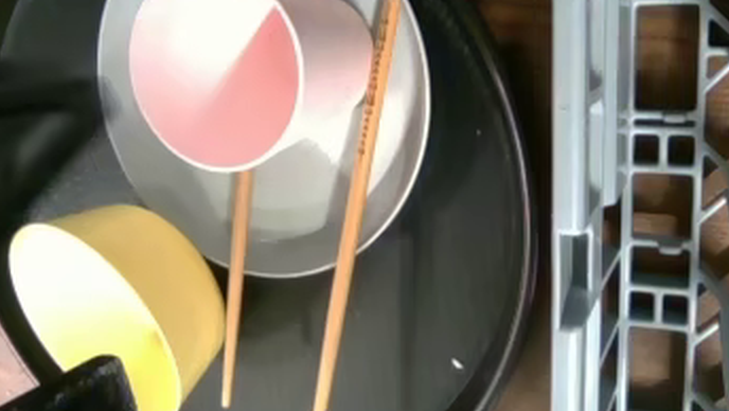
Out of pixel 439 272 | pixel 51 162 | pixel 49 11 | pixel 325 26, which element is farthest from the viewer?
pixel 49 11

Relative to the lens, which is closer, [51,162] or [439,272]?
[51,162]

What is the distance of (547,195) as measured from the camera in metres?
0.30

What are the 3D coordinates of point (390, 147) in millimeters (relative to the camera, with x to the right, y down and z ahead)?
(14, -28, 331)

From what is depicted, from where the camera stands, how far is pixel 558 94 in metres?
0.19

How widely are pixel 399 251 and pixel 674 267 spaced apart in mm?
131

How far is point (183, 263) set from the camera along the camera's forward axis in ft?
1.21

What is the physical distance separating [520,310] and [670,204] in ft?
0.26

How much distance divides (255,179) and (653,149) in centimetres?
20.2

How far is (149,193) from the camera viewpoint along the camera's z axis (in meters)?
0.39

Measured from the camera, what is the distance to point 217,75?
0.28 m

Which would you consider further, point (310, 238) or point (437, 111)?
point (310, 238)

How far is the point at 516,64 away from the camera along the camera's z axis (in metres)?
0.30

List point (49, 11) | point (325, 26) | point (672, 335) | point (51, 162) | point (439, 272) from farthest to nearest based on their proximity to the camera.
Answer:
1. point (49, 11)
2. point (439, 272)
3. point (672, 335)
4. point (325, 26)
5. point (51, 162)

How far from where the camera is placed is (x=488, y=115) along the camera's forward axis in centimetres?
30.3

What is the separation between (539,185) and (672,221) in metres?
0.06

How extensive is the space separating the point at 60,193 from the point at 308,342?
182 millimetres

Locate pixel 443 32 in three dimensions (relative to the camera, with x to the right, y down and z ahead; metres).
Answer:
(0.036, -0.078, 0.305)

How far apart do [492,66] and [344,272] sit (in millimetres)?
121

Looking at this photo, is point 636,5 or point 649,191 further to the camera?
point 649,191

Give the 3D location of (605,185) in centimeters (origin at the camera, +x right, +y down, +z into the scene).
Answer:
(8.5, -0.7, 23.4)

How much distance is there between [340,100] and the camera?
28.9 cm

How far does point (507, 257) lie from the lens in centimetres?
32.0
